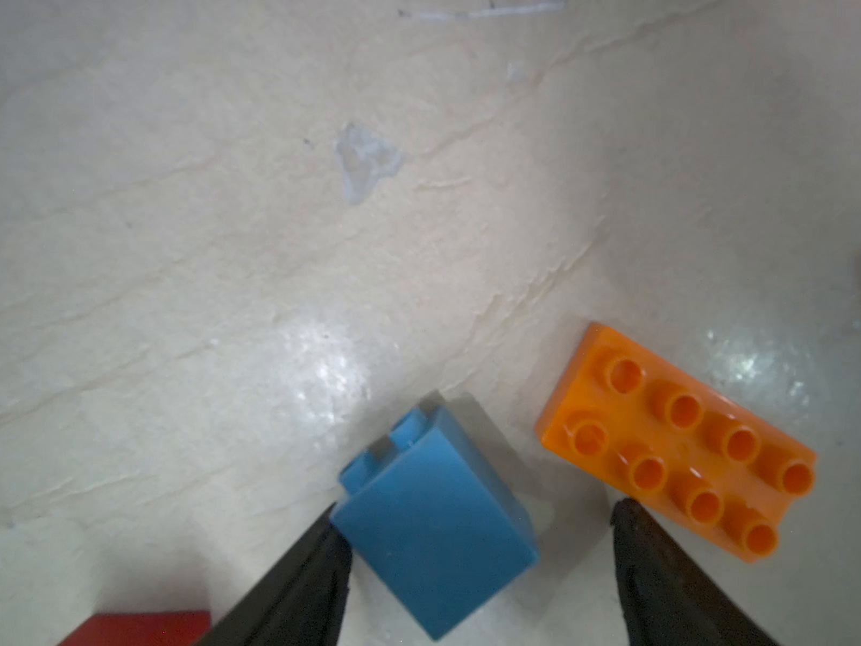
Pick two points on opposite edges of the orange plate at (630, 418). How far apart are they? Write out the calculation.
Physical span ≈ 6.6 cm
Edge pixels: (562, 378), (786, 510)
Apparent span = sqrt((786 - 562)^2 + (510 - 378)^2) = 260 px
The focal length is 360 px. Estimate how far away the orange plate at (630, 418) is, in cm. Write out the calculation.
Distance from the camera = focal length * physical span / apparent span = 360 * 6.6 / 260 = 9.1 cm
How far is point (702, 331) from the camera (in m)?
0.098
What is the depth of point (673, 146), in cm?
9.3
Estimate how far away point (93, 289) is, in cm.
9.1
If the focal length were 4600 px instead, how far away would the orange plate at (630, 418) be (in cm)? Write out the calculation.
Distance from the camera = focal length * physical span / apparent span = 4600 * 6.6 / 260 = 116.8 cm
